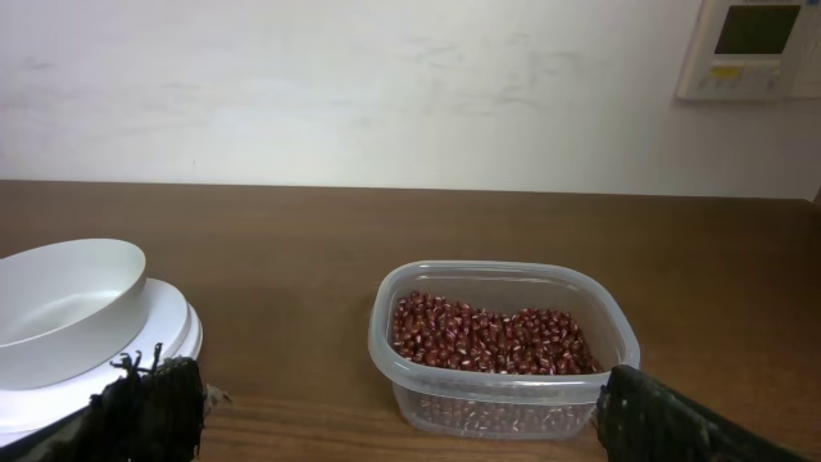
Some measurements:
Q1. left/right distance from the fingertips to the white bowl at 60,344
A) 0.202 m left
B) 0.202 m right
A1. A) 0.202 m left

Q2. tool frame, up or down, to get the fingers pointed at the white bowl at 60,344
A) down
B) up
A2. A) down

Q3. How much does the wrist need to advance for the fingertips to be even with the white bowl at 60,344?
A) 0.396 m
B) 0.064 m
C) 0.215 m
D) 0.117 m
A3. D) 0.117 m

